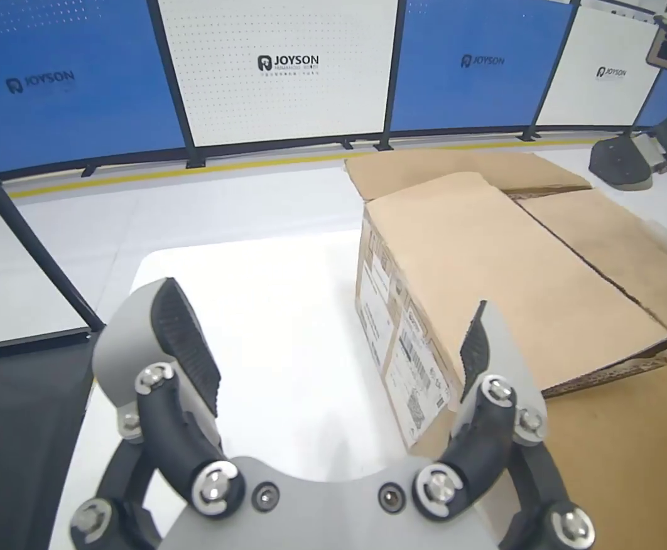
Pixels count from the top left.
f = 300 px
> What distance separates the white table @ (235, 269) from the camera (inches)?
19 inches.
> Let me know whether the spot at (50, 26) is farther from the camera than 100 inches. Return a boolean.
False
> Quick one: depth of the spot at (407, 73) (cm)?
218 centimetres.
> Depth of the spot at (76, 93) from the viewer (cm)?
172 centimetres.
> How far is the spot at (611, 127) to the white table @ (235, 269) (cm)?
403 centimetres.
